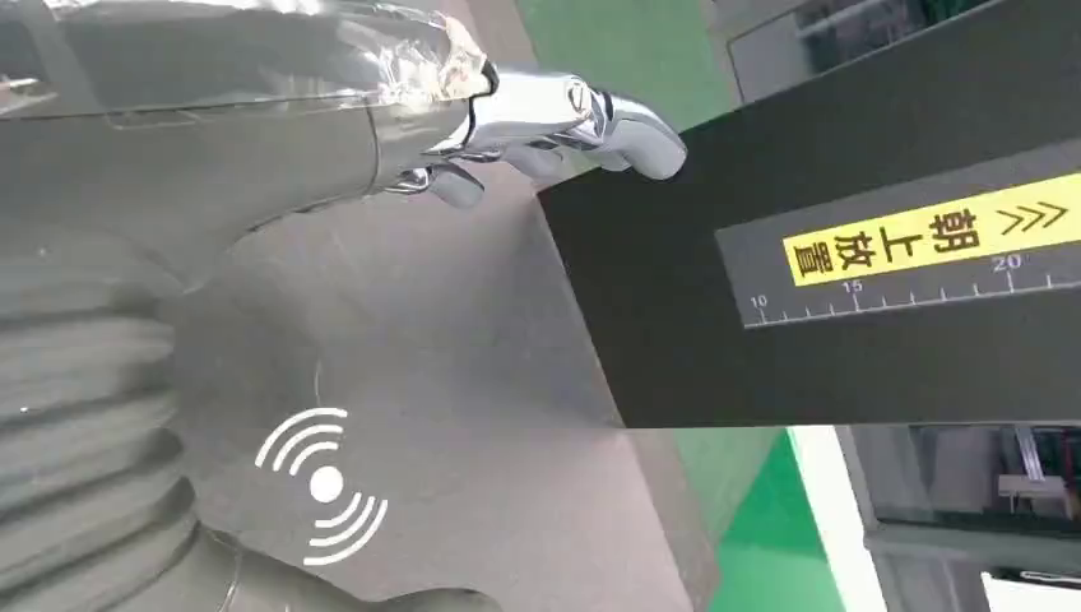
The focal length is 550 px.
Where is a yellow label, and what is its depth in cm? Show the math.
Pixel: (1022, 217)
Edges: (931, 205), (942, 263)
Span in the image = √((942 - 931)² + (263 - 205)²) = 59 px
Actual span ≈ 2.1 cm
Depth = focal length · actual span / span in the image = 550 · 2.1 / 59 = 19.6 cm
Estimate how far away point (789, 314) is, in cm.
23.6
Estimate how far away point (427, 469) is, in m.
0.225
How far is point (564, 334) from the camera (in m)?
0.297
